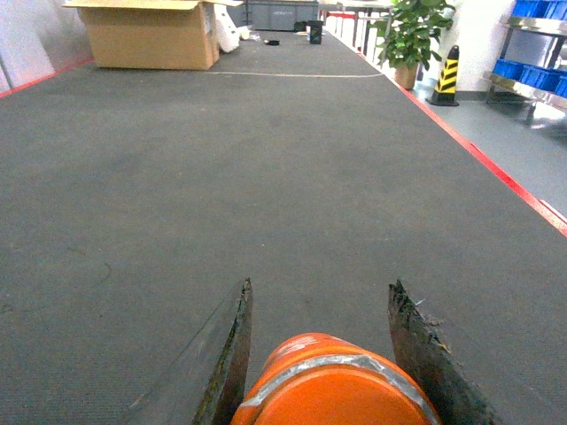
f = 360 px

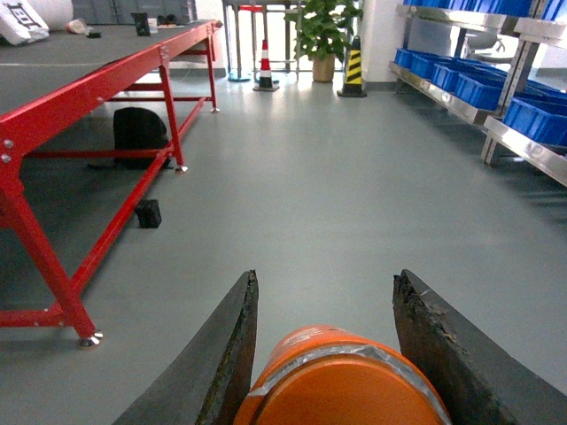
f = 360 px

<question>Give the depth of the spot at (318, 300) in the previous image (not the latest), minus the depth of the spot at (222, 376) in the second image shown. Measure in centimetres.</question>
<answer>34.6</answer>
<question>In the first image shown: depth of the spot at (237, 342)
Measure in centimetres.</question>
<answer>7.5</answer>
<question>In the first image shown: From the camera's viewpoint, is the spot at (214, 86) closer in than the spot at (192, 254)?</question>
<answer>no</answer>
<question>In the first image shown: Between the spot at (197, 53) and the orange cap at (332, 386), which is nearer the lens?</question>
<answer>orange cap at (332, 386)</answer>
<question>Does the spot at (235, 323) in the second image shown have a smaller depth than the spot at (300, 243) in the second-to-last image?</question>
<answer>yes</answer>
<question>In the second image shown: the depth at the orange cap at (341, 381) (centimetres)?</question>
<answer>6.5</answer>
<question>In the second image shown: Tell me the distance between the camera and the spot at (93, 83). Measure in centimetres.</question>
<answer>125.8</answer>
